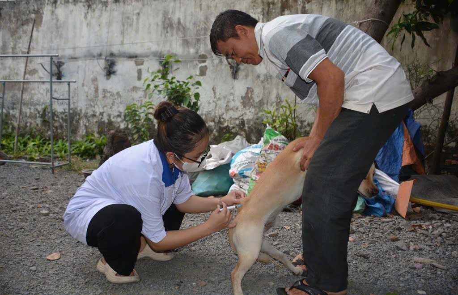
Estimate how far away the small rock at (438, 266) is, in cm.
269.6
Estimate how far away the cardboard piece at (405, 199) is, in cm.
367.8
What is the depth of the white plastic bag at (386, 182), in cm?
388.5
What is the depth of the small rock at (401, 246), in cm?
306.8
